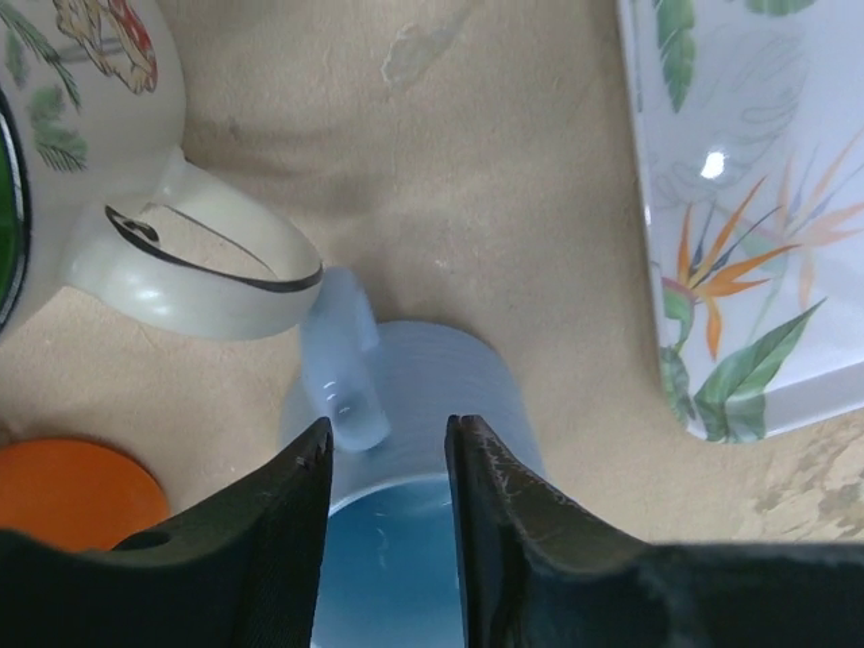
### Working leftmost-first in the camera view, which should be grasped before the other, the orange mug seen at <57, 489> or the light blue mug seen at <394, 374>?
The orange mug

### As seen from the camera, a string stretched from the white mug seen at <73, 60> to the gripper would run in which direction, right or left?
Right

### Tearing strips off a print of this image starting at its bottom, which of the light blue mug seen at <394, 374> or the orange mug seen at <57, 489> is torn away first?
The orange mug

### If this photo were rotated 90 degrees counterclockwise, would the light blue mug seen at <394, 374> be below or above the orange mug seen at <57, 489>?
Above

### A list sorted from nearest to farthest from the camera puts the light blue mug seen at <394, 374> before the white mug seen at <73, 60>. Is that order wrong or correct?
Wrong

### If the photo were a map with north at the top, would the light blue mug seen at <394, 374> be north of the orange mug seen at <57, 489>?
Yes

